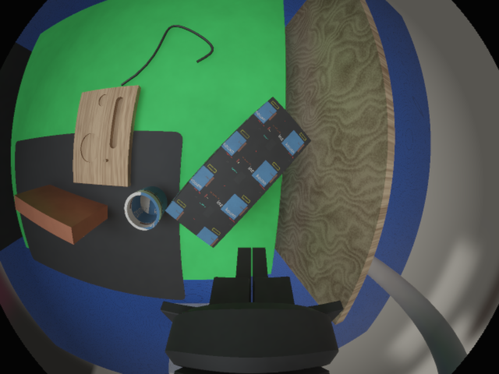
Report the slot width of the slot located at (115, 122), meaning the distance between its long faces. about 1.7 cm
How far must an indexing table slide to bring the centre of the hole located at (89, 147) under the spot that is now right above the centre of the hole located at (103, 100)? about 9.1 cm
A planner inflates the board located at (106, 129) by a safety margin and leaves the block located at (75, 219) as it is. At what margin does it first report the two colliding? about 2.9 cm
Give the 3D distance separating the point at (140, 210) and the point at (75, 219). about 12.3 cm
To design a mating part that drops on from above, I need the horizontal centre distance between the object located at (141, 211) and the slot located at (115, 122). about 16.1 cm
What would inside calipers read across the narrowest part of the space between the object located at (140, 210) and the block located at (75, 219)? about 7.5 cm
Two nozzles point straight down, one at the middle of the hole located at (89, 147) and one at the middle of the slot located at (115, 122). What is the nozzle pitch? about 7.4 cm
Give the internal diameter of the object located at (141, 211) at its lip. about 5.1 cm
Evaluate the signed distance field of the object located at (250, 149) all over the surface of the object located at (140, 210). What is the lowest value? about 2.5 cm
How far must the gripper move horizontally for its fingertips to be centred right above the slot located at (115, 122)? about 23.9 cm
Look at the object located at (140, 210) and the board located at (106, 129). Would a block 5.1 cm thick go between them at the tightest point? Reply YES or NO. NO
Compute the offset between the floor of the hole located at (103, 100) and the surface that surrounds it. about 0.4 cm
